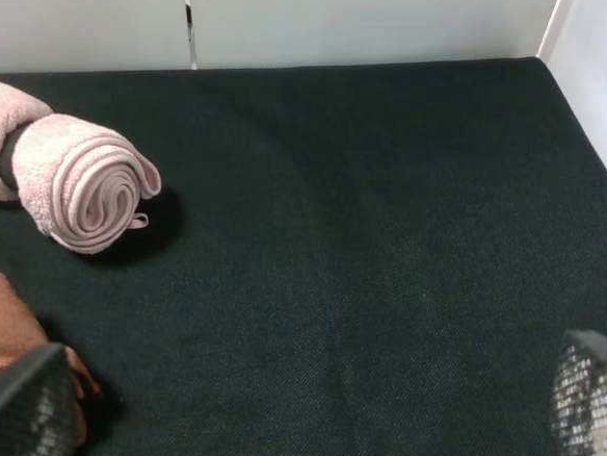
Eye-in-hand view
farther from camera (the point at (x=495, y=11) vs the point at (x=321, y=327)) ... point at (x=495, y=11)
